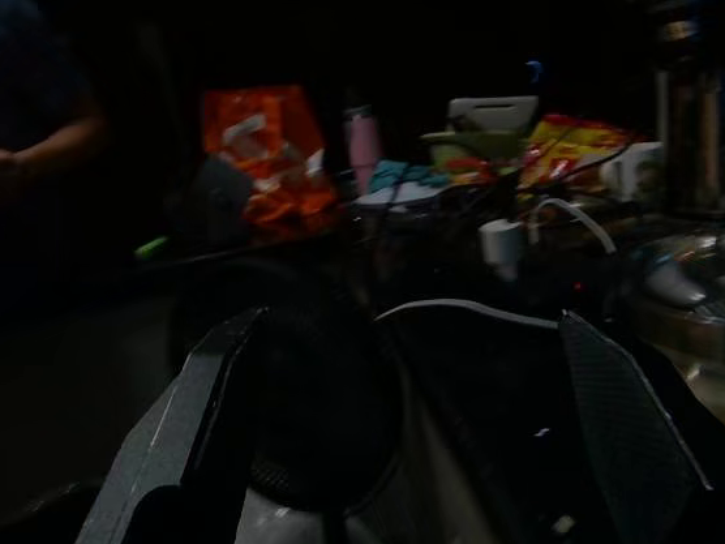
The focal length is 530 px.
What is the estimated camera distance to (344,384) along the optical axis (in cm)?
57.8

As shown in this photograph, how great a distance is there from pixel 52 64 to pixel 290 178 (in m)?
0.475

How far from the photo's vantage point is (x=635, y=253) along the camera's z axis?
32.8 cm

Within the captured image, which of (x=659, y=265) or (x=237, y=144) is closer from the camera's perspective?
(x=659, y=265)

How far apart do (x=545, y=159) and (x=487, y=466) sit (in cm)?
66.3

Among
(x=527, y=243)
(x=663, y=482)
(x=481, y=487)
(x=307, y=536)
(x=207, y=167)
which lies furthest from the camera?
(x=207, y=167)

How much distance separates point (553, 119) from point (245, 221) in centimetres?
58.4

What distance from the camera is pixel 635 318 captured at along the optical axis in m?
0.276

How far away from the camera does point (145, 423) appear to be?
76 millimetres

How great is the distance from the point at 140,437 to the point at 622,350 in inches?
2.92

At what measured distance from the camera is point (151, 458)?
2.73 inches

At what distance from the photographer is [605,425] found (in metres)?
0.089

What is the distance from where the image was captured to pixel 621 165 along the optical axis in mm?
719

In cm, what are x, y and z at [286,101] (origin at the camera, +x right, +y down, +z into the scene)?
(-15.9, -35.9, 110.0)

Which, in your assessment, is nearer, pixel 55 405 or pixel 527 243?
pixel 527 243

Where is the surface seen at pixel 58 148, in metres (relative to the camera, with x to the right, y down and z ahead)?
(-0.546, -0.223, 0.953)

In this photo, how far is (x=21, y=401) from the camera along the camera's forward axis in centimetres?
85.9

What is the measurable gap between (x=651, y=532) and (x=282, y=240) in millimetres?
907

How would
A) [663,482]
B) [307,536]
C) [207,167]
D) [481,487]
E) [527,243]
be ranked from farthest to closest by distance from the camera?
[207,167], [307,536], [527,243], [481,487], [663,482]

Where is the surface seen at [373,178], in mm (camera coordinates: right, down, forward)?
(23, -195, 1087)

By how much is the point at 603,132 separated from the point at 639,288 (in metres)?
0.592

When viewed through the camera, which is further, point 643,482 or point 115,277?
point 115,277

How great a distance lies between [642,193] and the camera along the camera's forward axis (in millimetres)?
721
